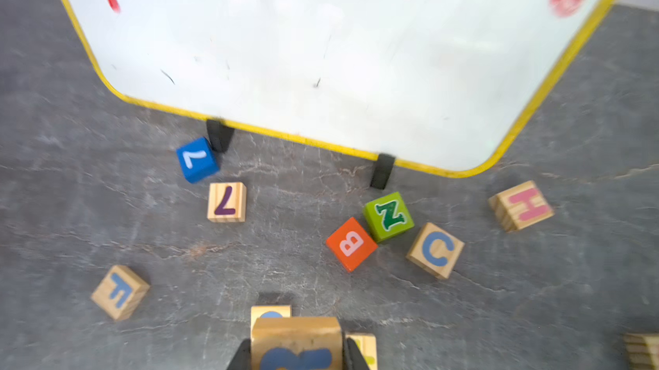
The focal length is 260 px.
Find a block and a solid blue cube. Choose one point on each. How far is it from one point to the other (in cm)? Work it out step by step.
Block: pixel (297, 345), depth ≈ 8.4 cm
Solid blue cube: pixel (199, 164), depth ≈ 23.3 cm
Offset across the image ≈ 11.3 cm
Depth offset = 23.3 - 8.4 = 14.9 cm
Total distance = √(offset across the image² + depth offset²) = √(11.3² + 14.9²) = 18.7 cm
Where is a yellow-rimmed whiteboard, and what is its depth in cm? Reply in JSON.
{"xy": [412, 68], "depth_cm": 16.5}
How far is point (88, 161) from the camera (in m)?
0.259
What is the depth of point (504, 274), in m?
0.201
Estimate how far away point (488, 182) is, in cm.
22.0
